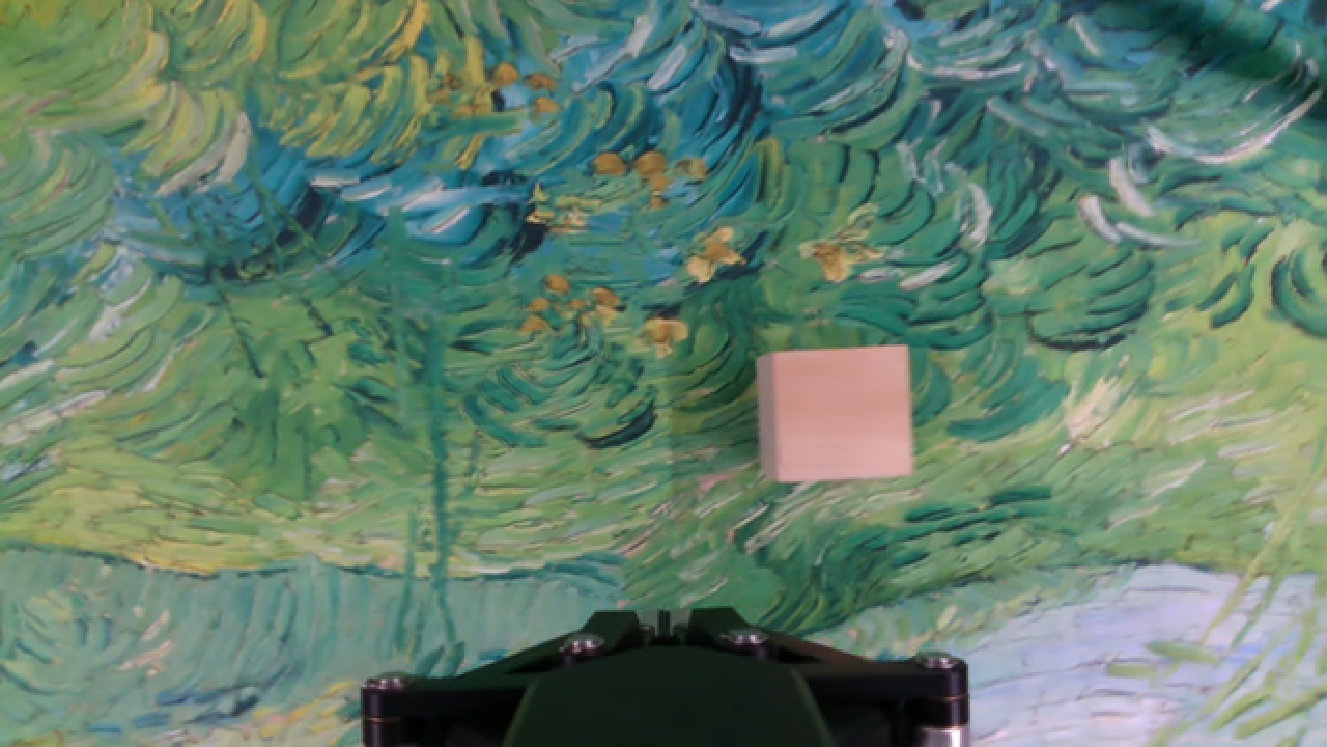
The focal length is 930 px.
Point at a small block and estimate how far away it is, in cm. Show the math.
Location: (836, 393)
Edges: (832, 349), (839, 477)
Size in pixels = √((839 - 832)² + (477 - 349)²) = 128 px
Physical size ≈ 5.8 cm
Depth = focal length × physical size / size in pixels = 930 × 5.8 / 128 = 42.1 cm
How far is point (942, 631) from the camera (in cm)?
48.1
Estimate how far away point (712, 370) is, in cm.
47.6
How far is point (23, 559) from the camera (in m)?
0.460
